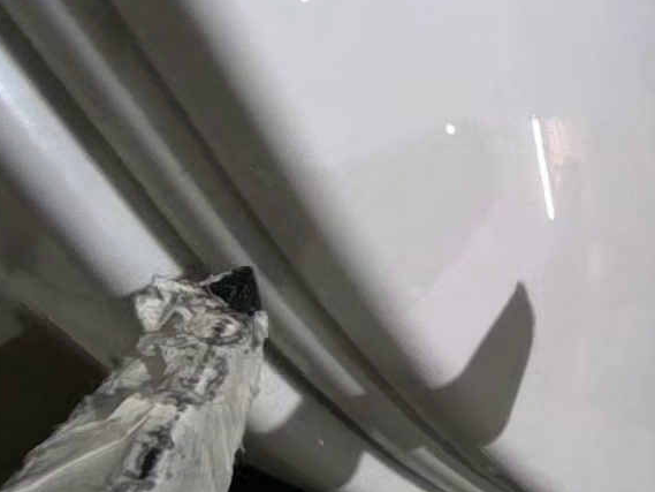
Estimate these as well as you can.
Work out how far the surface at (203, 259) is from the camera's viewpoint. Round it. Its depth is about 15 cm.
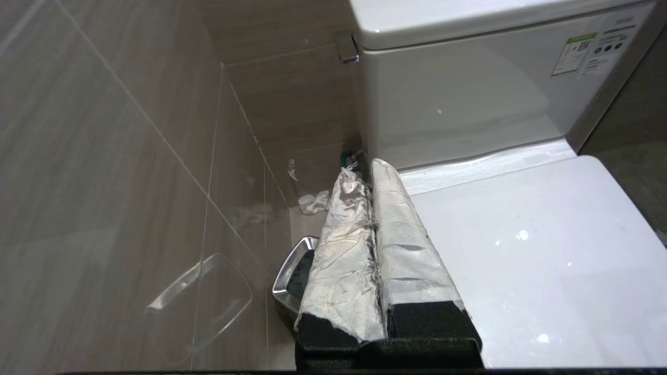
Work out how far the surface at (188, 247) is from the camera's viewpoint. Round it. Its depth is about 47 cm.
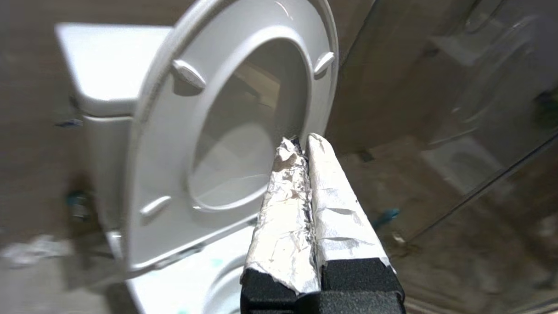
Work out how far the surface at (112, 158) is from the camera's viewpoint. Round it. Its depth is about 43 cm.
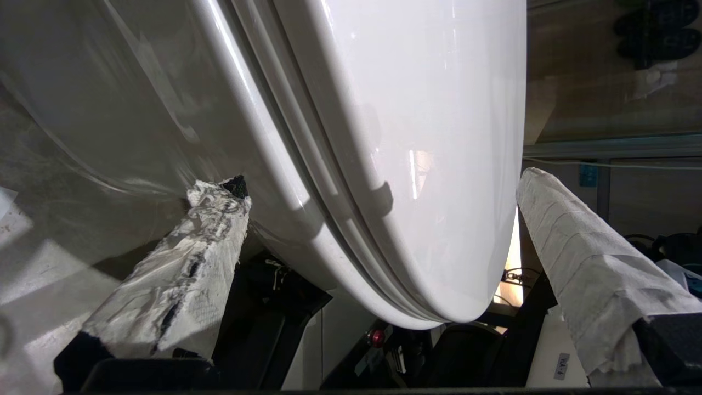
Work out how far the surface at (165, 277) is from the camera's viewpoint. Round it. Its depth is about 9 cm.
